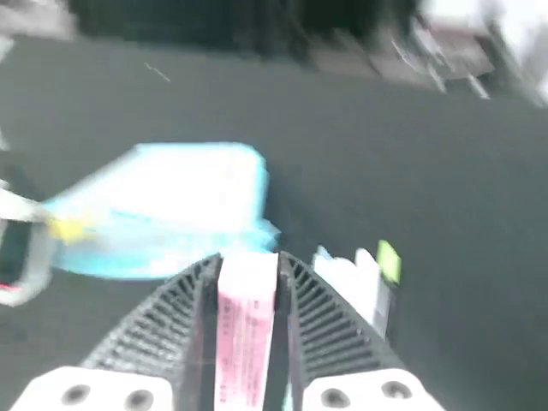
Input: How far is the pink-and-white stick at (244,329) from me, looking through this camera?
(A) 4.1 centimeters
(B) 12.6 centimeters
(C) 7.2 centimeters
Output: B
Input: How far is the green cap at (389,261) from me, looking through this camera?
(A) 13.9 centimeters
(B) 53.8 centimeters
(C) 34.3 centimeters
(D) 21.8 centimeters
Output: C
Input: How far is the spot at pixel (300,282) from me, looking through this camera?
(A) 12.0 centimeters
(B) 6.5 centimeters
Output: A
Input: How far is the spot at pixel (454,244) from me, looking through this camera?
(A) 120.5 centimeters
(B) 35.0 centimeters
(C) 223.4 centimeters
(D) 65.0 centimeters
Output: B
